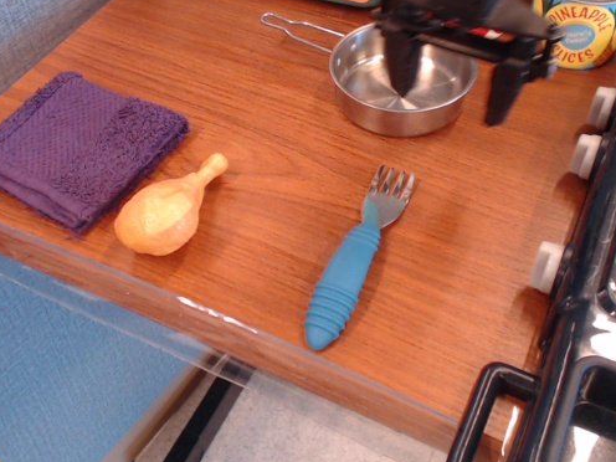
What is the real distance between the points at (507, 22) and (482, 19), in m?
0.01
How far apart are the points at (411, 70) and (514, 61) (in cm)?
7.4
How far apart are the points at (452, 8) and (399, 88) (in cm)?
6.7
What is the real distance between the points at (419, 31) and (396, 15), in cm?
1.5
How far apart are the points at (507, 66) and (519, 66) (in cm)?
0.6
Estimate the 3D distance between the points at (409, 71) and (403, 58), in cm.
2.0
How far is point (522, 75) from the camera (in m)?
0.38
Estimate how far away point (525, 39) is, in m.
0.39
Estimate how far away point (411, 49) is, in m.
0.43
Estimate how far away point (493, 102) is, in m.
0.40
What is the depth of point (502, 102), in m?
0.40
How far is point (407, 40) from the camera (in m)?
0.41
